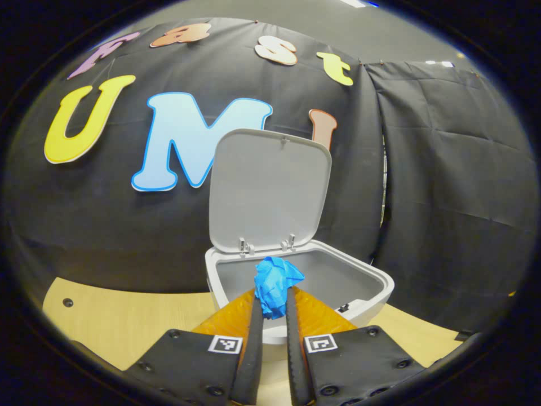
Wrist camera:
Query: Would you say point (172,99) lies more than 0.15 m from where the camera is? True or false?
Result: true
